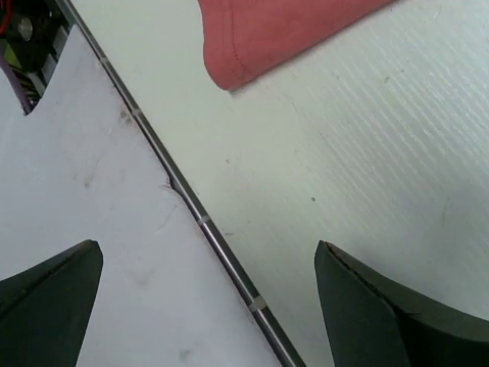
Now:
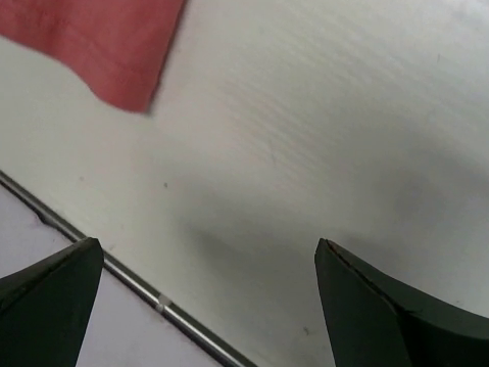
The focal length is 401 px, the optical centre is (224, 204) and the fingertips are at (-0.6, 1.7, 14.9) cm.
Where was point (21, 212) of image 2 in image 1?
[155, 169]
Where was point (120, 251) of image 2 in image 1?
[237, 241]
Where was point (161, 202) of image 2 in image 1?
[300, 213]
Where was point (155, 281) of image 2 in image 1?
[258, 281]
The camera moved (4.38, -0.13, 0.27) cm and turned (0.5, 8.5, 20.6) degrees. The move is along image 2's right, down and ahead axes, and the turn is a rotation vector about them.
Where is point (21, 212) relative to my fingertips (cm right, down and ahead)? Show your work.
Same point in image 1: (155, 169)
Lens distortion: small
With the camera's turn undone = (155, 169) rotated by (-0.5, -8.5, -20.6) degrees = (85, 210)
Parallax in x = 85 - 21 = 64 px
Pixels from centre = 85 - 224 = -139 px
Depth = (focal length × move right - pixels from centre × move ahead) / parallax = (401 × 4.38 - (-139) × 0.27) / 64 = (1756.38 - (-37.53)) / 64 = 1793.91 / 64 = 28.0 cm
Right of the camera ≈ -14.3 cm
Down from the camera ≈ 0.5 cm
Offset = (right, down, depth) - fingertips = (-14.3, 0.5, 28.0) - (-0.6, 1.7, 14.9) = (-13.7, -1.2, 13.1) cm
Between the fingers? no
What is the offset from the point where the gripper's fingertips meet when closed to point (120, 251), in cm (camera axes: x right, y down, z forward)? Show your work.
Same point in image 1: (237, 241)
Lens distortion: small
With the camera's turn undone = (237, 241) rotated by (-0.5, -8.5, -20.6) degrees = (191, 248)
Parallax in x = 191 - 120 = 71 px
Pixels from centre = 191 - 224 = -33 px
Depth = (focal length × move right - pixels from centre × move ahead) / parallax = (401 × 4.38 - (-33) × 0.27) / 71 = (1756.38 - (-8.91)) / 71 = 1765.29 / 71 = 24.9 cm
Right of the camera = (x - centre x) × depth / focal length = (120 - 224) × 24.9 / 401 = -6.5 cm
Down from the camera = (y - centre y) × depth / focal length = (251 - 204) × 24.9 / 401 = 2.9 cm
Offset = (right, down, depth) - fingertips = (-6.5, 2.9, 24.9) - (-0.6, 1.7, 14.9) = (-5.9, 1.2, 10.0) cm
Between the fingers? no
